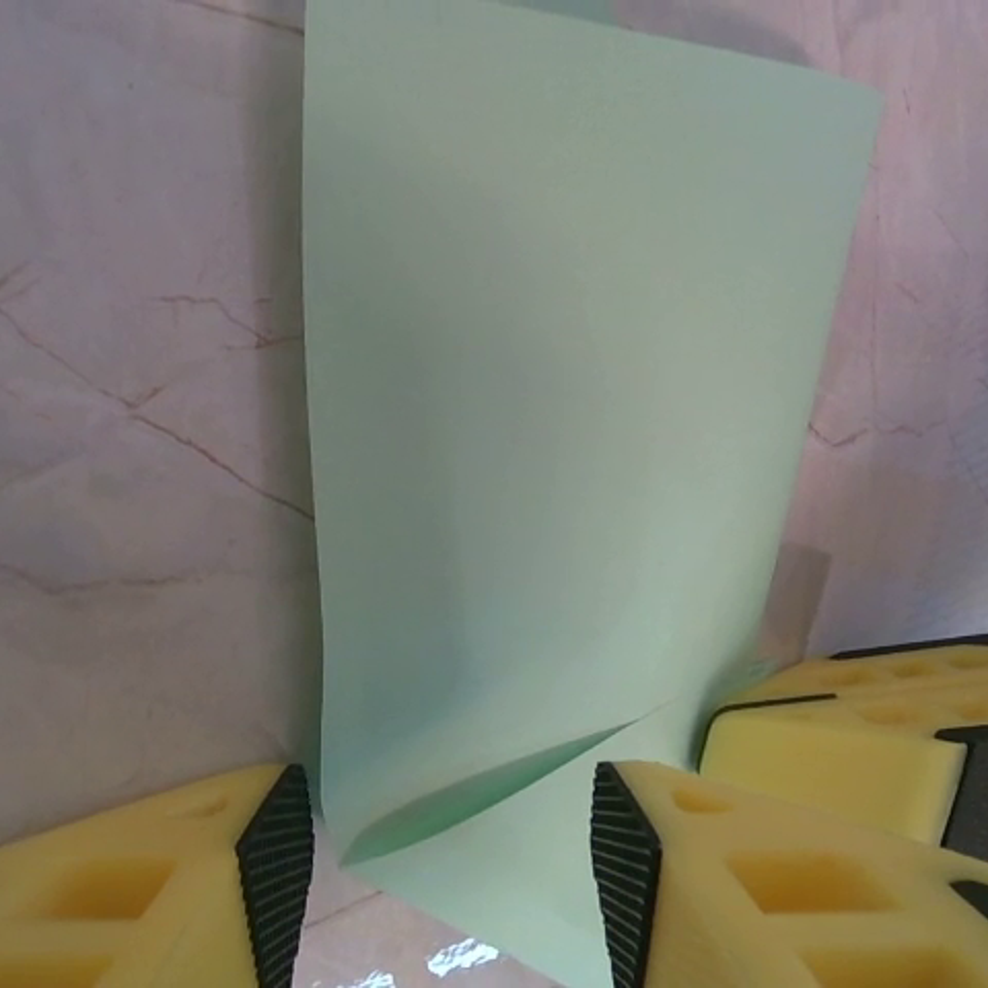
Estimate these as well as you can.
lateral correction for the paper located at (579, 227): Right
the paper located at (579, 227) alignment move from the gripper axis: Right 0.6 inches, up 2.3 inches
